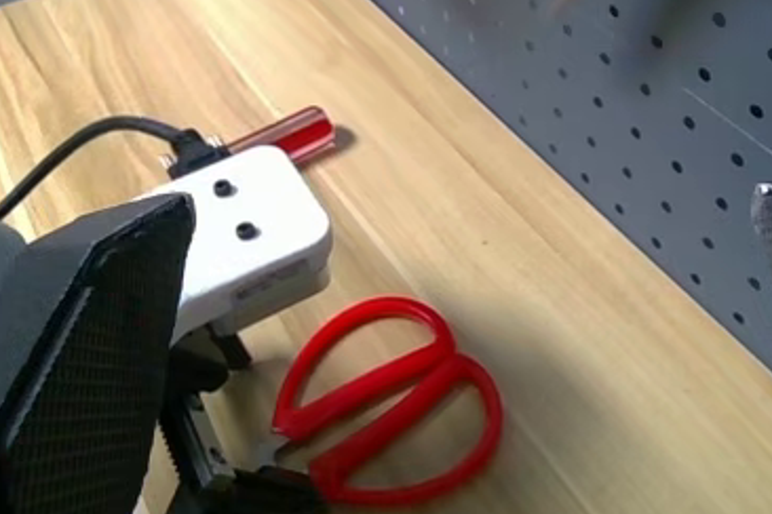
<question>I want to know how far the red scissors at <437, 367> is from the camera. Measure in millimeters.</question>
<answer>336 mm.</answer>
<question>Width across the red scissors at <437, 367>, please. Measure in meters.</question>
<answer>0.088 m.</answer>
